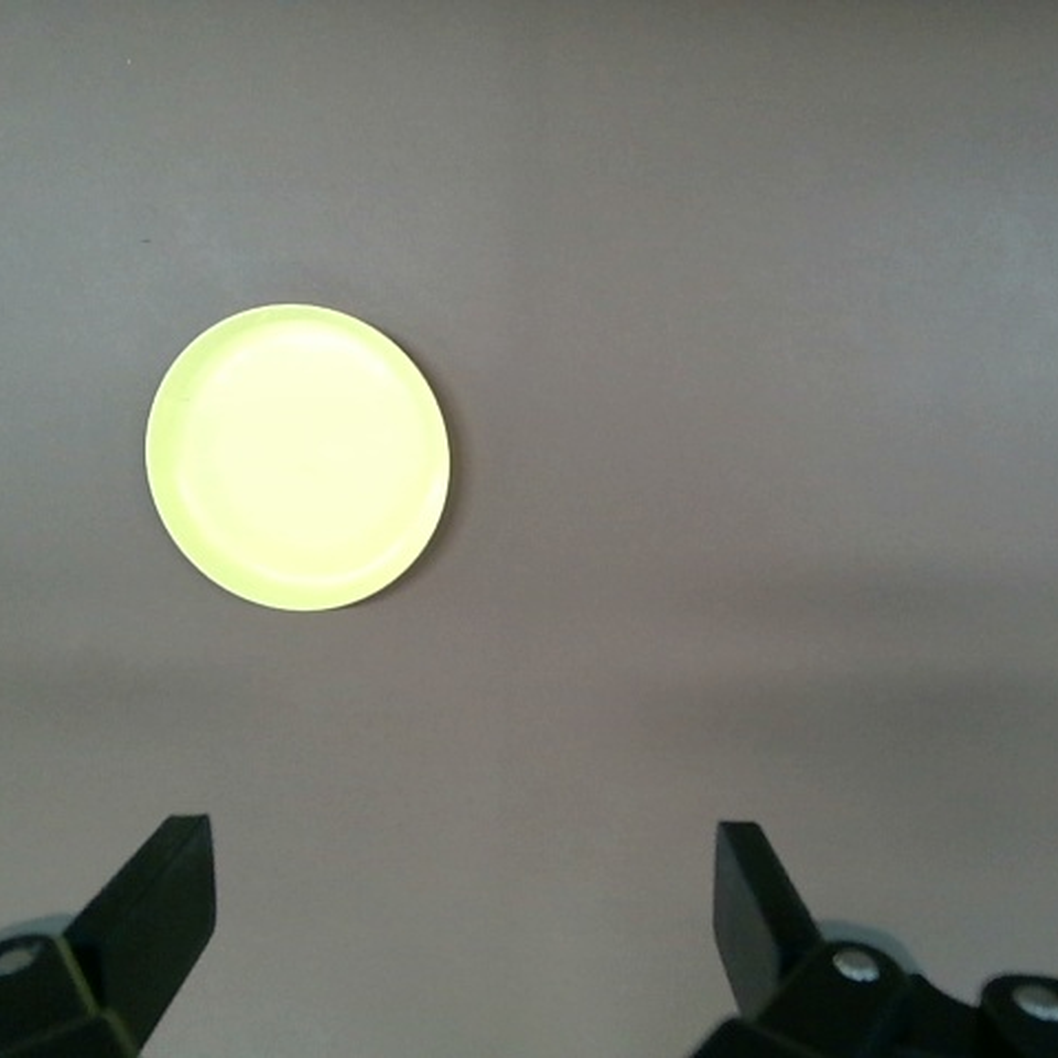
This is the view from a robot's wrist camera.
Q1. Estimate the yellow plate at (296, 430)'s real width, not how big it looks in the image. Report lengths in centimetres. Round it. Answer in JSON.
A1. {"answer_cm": 18}

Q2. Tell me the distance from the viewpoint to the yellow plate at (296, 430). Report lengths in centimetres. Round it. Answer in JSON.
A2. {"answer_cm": 52}

